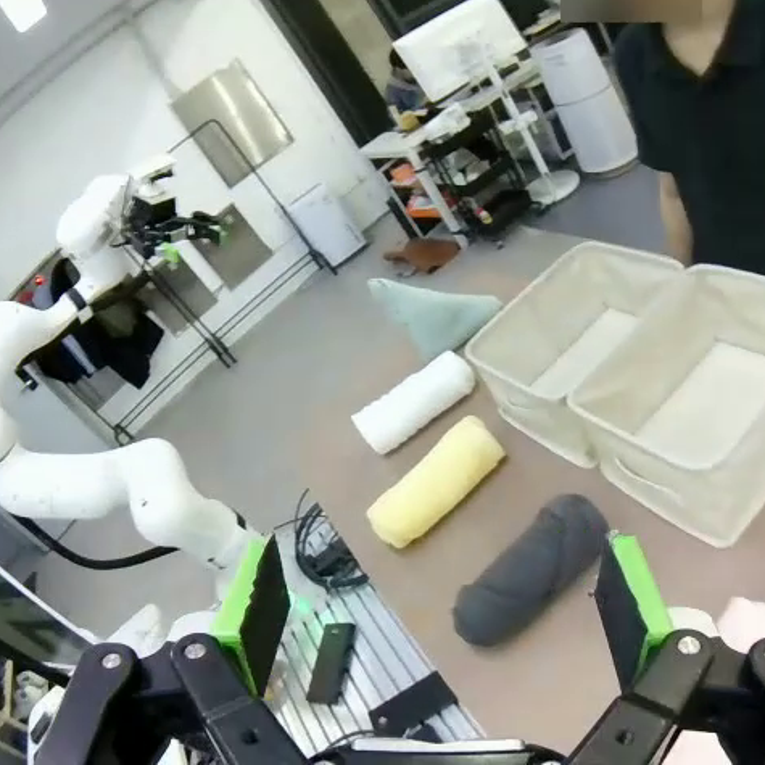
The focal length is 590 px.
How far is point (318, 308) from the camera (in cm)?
390.6
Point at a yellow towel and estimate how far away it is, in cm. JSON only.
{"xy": [469, 451], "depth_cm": 81.8}
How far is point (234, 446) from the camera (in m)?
3.140
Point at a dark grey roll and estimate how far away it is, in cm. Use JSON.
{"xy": [566, 538], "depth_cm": 62.6}
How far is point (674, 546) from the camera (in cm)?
61.8
